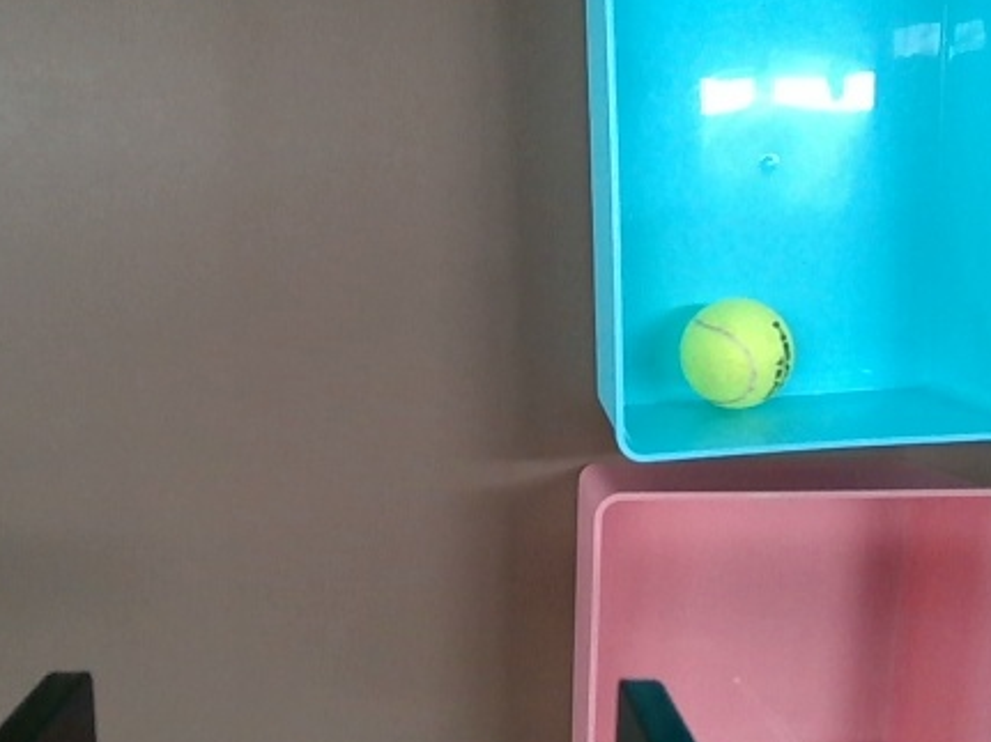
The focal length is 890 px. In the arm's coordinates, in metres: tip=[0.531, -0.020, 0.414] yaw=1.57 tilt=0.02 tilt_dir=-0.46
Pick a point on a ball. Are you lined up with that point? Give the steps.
Ball: at (734, 343)
Going straight down, the gripper lands at: (404, 383)
Error right in the picture ≈ 0.195 m
Error up in the picture ≈ 0.028 m
Picture right, in the arm's axes = (cos(yaw), sin(yaw)) = (cos(1.57), sin(1.57)) = (0.001, 1.000)
Picture up, in the arm's axes = (-sin(yaw), cos(yaw)) = (-1.000, 0.001)
Move = error right × picture right + error up × picture up = 0.195 × (0.001, 1.000) + 0.028 × (-1.000, 0.001) = (-0.028, 0.195) m
Target = tip + move = (0.531, -0.020) + (-0.028, 0.195) = (0.503, 0.175) m
Distance to move = √((-0.028)² + 0.195²) = 0.197 m
Lined up (within 0.02 m)? 0.197 ≥ 0.02, so no
